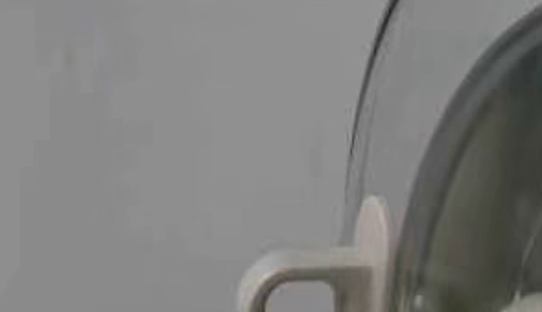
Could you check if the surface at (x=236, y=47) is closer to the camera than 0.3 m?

no

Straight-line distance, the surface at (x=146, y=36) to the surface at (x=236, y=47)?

approx. 78 mm

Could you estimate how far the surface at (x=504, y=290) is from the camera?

approx. 347 mm

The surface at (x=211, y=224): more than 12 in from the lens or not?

yes

